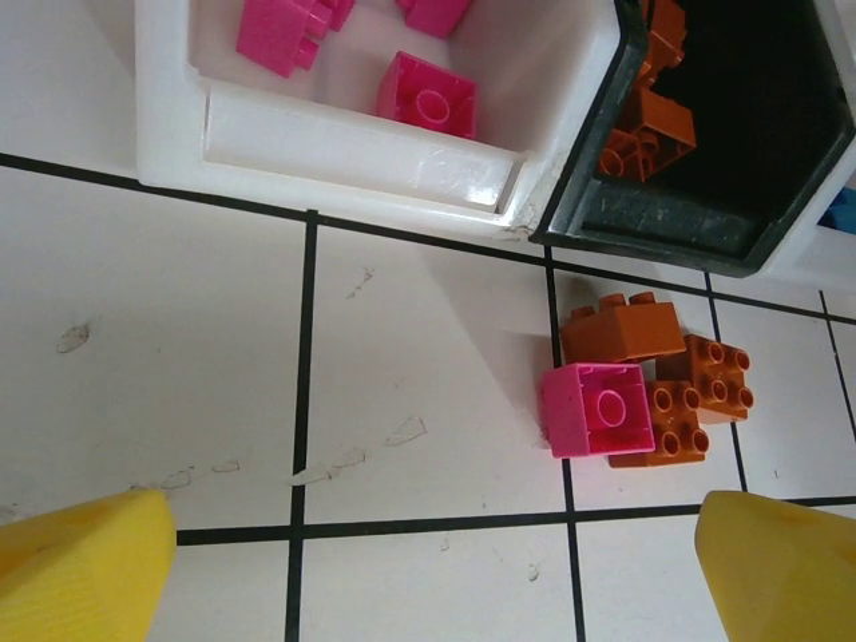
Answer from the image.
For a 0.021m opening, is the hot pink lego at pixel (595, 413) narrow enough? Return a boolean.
false
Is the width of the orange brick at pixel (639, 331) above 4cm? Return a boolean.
false
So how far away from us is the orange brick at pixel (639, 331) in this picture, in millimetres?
Looks like 189mm.
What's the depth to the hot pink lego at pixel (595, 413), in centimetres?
Approximately 18.3cm.
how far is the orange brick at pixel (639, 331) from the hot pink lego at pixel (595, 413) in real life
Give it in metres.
About 0.034m, straight-line.
